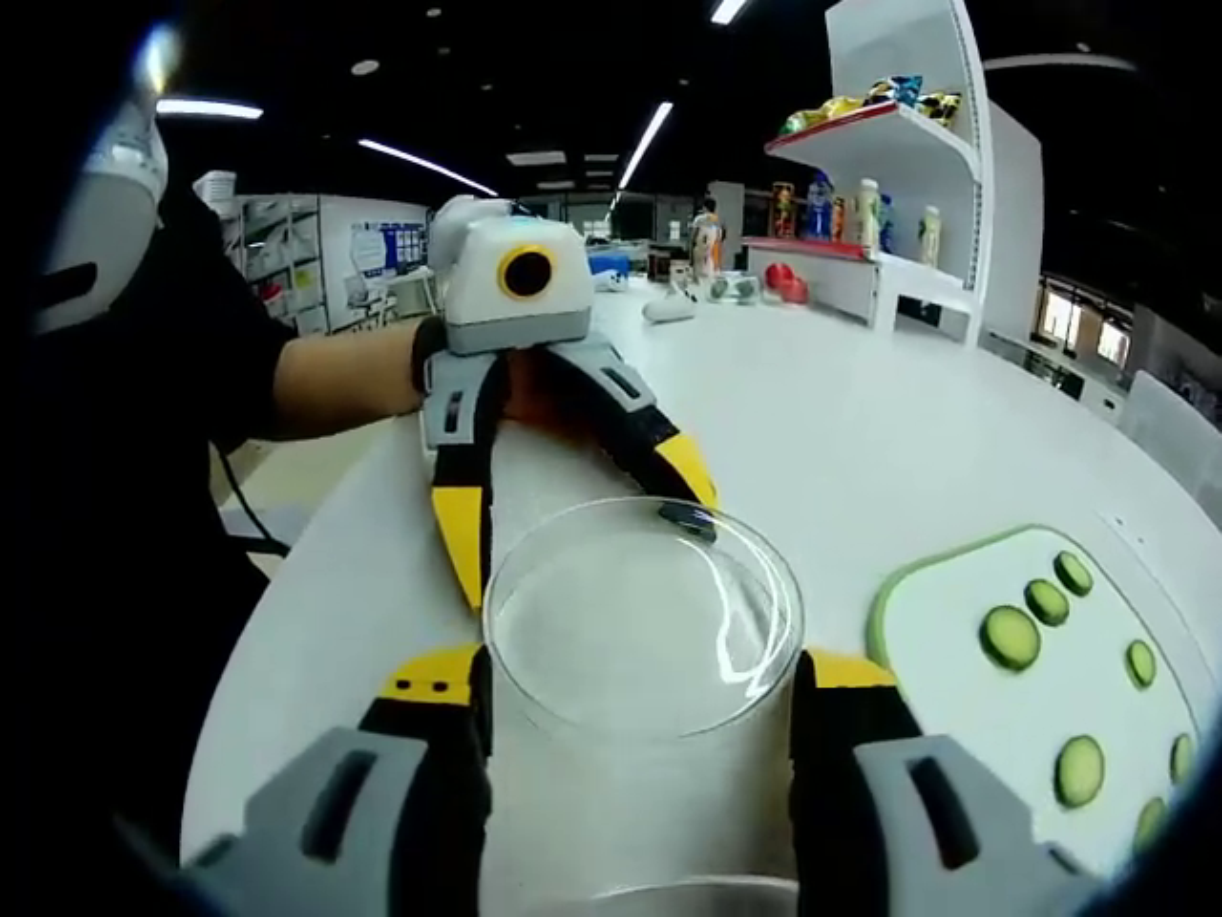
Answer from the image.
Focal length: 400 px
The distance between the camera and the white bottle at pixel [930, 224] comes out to 647 mm.
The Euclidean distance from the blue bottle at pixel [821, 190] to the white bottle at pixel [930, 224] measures 303 mm.
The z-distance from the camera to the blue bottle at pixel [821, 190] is 791 mm.
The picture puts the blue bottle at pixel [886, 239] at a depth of 849 mm.
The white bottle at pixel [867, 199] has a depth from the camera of 627 mm.
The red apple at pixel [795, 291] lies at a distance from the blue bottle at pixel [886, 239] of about 422 mm.
